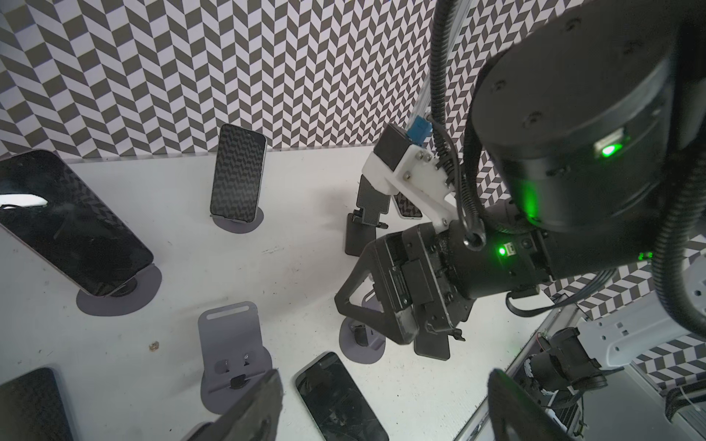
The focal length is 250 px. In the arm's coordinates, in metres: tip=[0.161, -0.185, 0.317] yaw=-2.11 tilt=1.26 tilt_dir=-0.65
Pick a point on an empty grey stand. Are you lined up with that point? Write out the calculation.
Empty grey stand: at (229, 343)
Where the gripper would land if lowered vertically: below the image
Error right in the image ≈ -0.098 m
Error up in the image ≈ 0.087 m
Image right, in the arm's axes = (cos(yaw), sin(yaw)) = (cos(-2.11), sin(-2.11)) = (-0.513, -0.858)
Image up, in the arm's axes = (-sin(yaw), cos(yaw)) = (0.858, -0.513)
Move = error right * image right + error up * image up = -0.098 * (-0.513, -0.858) + 0.087 * (0.858, -0.513) = (0.125, 0.039) m
Goal = tip + move = (0.161, -0.185) + (0.125, 0.039) = (0.286, -0.146) m
Distance to move = sqrt(0.125^2 + 0.039^2) = 0.131 m
Lined up (within 0.02 m)? 0.131 >= 0.02, so no
